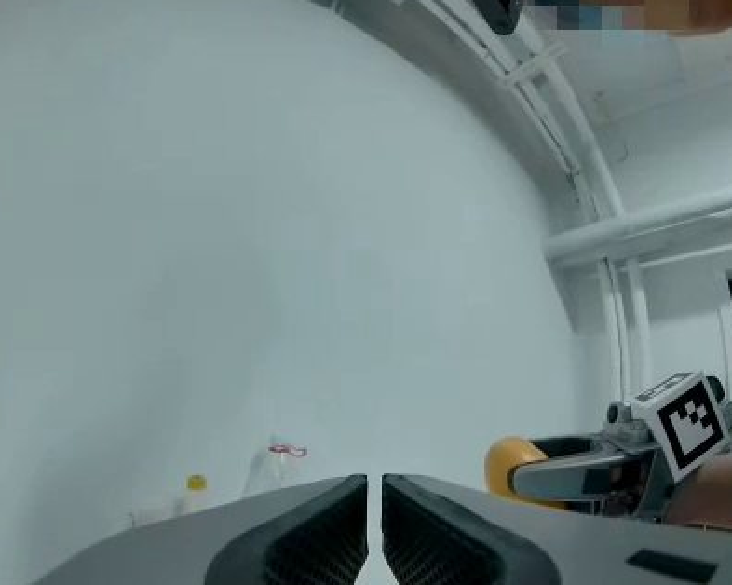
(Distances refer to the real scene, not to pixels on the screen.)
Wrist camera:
The Euclidean distance from the spot at (561, 271) to the spot at (161, 429) measures 2.5 meters.
The spot at (611, 338) is at a depth of 1.5 meters.
From where the picture was taken, the spot at (146, 287) is about 0.4 meters away.
